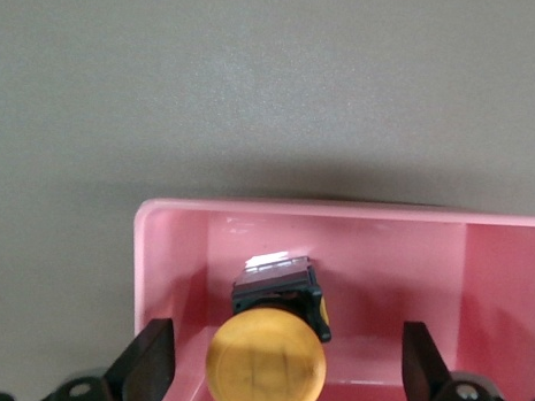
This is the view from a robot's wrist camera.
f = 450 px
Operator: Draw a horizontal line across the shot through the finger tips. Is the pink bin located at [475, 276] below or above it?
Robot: Above
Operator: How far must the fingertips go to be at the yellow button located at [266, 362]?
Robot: 2.6 centimeters
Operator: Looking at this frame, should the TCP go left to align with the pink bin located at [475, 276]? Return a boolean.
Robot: False
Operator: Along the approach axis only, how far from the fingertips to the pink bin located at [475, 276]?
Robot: 4.4 centimeters
